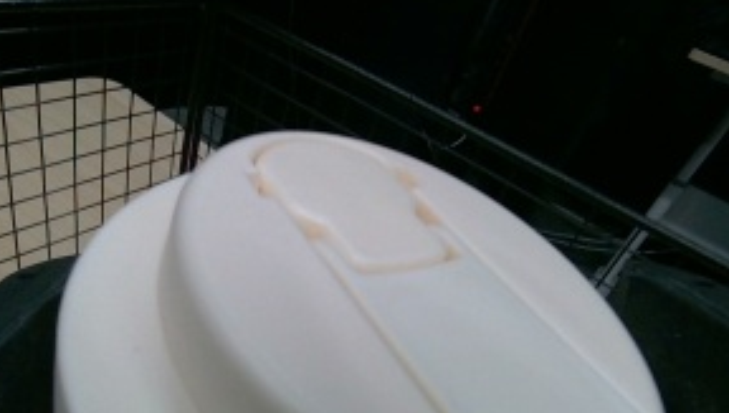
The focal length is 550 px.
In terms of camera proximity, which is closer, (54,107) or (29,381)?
(29,381)

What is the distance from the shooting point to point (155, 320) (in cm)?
5.8

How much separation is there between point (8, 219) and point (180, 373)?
324 millimetres

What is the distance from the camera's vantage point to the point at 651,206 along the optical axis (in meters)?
1.640

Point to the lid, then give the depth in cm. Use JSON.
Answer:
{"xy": [368, 350], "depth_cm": 5.5}

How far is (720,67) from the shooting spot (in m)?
1.170

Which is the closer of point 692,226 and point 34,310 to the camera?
point 34,310

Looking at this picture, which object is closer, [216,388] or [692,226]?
[216,388]

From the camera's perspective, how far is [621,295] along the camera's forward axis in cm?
9.3

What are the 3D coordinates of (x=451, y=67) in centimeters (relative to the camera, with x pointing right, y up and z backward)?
(21.3, 34.9, -144.3)

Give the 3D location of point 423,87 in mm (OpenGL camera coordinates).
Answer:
(148, 307, -1473)

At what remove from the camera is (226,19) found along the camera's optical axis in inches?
8.75

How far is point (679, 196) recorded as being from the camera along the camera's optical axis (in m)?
1.609

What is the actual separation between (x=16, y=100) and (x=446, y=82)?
1183mm

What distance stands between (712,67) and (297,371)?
134.2 centimetres

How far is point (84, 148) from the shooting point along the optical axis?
395 millimetres

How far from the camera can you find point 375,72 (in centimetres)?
151.3
